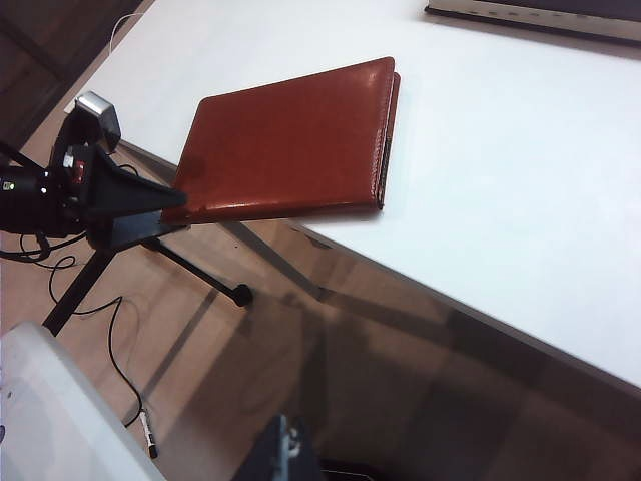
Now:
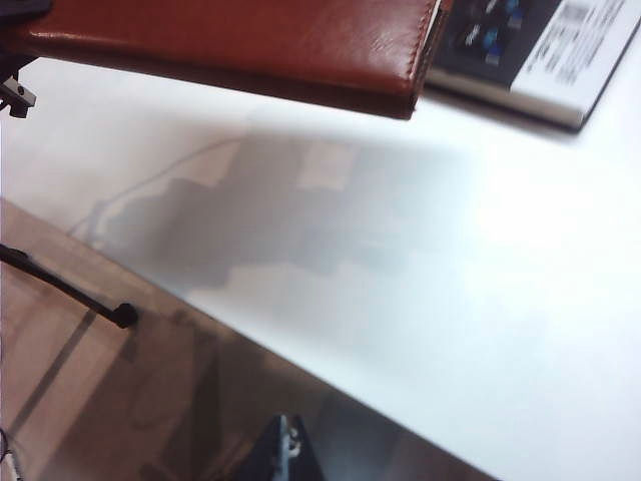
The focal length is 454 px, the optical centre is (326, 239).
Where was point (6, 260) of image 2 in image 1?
[144, 244]
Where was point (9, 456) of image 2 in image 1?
[143, 414]
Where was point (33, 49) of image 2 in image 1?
moved
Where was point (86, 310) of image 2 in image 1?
[209, 289]
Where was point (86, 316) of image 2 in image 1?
[209, 295]
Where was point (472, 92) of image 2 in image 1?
[605, 30]
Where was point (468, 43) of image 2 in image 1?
out of view
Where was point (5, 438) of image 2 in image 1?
[139, 398]
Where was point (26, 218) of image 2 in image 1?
hidden
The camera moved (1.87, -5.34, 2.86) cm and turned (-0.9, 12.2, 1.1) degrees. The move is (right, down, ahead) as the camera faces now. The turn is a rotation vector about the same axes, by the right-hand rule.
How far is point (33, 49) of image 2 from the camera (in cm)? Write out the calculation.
Same point in image 1: it moved, so can't triangulate
Depth ≈ 23.8 cm
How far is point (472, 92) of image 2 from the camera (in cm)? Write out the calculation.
Same point in image 1: (605, 30)
Lens distortion: small
Without the rotation = (605, 30) rotated by (0.9, -12.2, -1.1) degrees = (483, 38)
Disparity in y = 38 - 92 = -54 px
Pixels from centre = 38 - 239 = -201 px
Depth = (focal length × move down - pixels from centre × move ahead) / disparity = (454 × (-5.34) - (-201) × 2.86) / (-54) = (-2424.36 - (-574.86)) / (-54) = -1849.5 / (-54) = 34.2 cm
